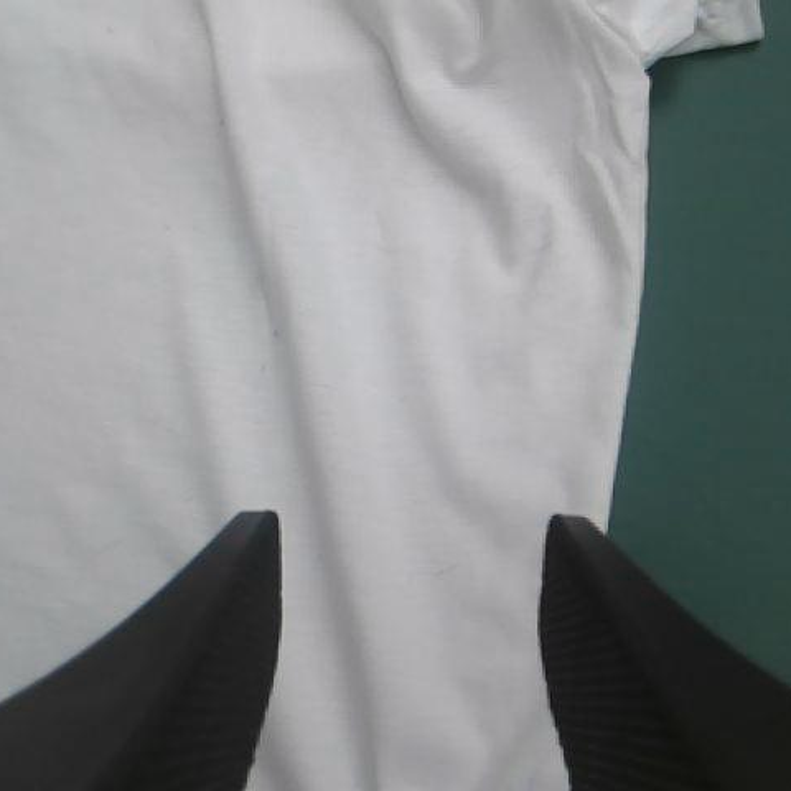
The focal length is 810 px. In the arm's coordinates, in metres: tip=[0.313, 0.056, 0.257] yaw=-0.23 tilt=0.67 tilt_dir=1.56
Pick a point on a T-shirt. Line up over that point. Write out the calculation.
T-shirt: at (295, 259)
Where the gripper would land: (482, 587)
Gap right in the image ≈ -0.072 m
Gap up in the image ≈ 0.123 m
Image right, in the arm's axes = (cos(yaw), sin(yaw)) = (cos(-0.23), sin(-0.23)) = (0.974, -0.228)
Image up, in the arm's axes = (-sin(yaw), cos(yaw)) = (0.228, 0.974)
Move = gap right * image right + gap up * image up = -0.072 * (0.974, -0.228) + 0.123 * (0.228, 0.974) = (-0.042, 0.136) m
New position = tip + move = (0.313, 0.056) + (-0.042, 0.136) = (0.271, 0.192) m
Length of the move = sqrt((-0.042)^2 + 0.136^2) = 0.142 m
Lined up before moving (within 0.02 m)? 0.142 >= 0.02, so no
